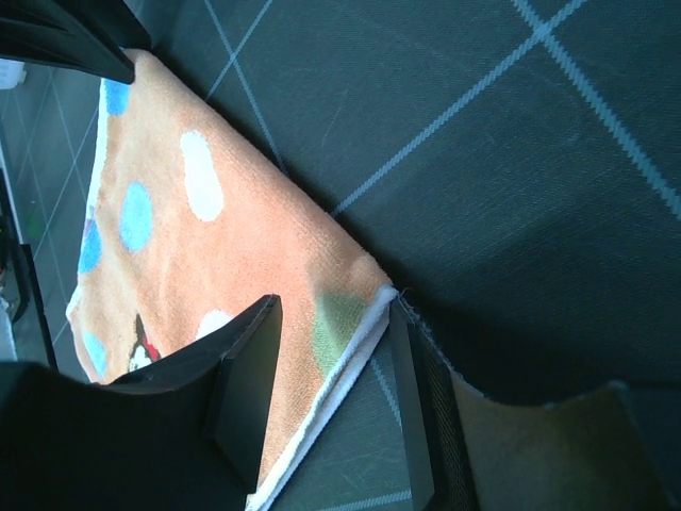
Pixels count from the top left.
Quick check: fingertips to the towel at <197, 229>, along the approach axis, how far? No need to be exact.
7 centimeters
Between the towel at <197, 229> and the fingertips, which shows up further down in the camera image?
The fingertips
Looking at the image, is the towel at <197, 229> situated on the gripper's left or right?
Left
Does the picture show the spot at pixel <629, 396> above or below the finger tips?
Below
